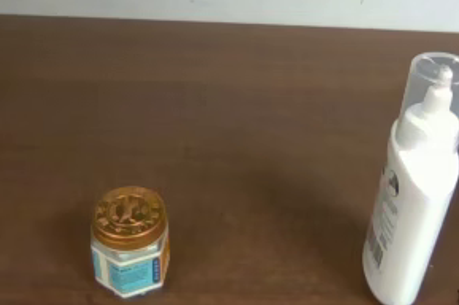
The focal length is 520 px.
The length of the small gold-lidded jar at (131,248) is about 6cm.
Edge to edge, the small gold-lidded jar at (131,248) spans 4cm.
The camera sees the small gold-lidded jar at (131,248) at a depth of 27cm.
